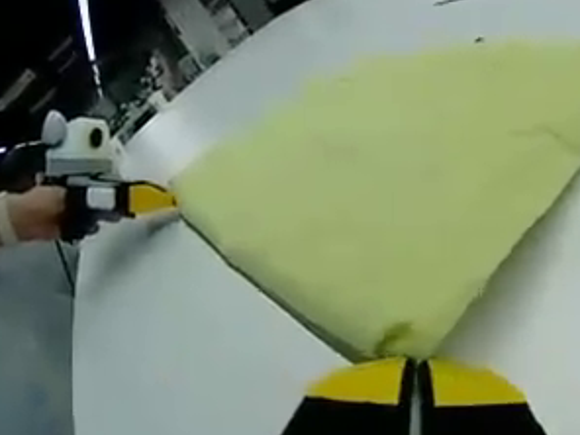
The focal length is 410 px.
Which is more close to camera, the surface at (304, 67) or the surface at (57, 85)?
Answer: surface at (304, 67)
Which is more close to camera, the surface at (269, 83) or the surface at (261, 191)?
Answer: surface at (261, 191)
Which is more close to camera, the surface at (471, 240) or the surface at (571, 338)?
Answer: surface at (571, 338)
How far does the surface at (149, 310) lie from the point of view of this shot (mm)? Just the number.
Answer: 305
